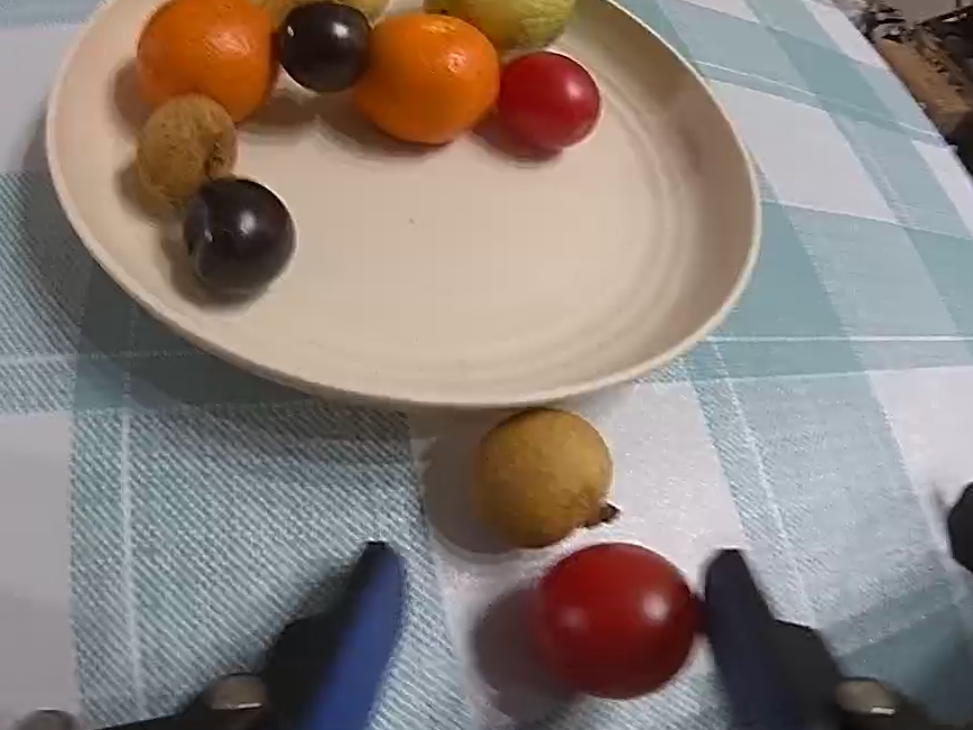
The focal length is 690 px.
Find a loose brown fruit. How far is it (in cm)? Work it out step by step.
Location: (543, 476)
Endpoints: (471, 478), (613, 478)
Size in the image = 613 - 471 = 142 px
Physical size ≈ 2.7 cm
Depth = focal length · physical size / size in the image = 690 · 2.7 / 142 = 13.1 cm
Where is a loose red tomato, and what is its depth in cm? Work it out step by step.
Location: (615, 619)
Endpoints: (531, 643), (697, 599)
Size in the image = √((697 - 531)² + (643 - 599)²) = 172 px
Physical size ≈ 3.0 cm
Depth = focal length · physical size / size in the image = 690 · 3.0 / 172 = 12.0 cm
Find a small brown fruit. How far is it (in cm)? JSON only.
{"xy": [185, 151], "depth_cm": 12.7}
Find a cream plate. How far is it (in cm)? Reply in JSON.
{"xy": [482, 285], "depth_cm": 16.6}
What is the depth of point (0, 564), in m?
0.095
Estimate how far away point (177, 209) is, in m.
0.142
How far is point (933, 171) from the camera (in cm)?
32.9
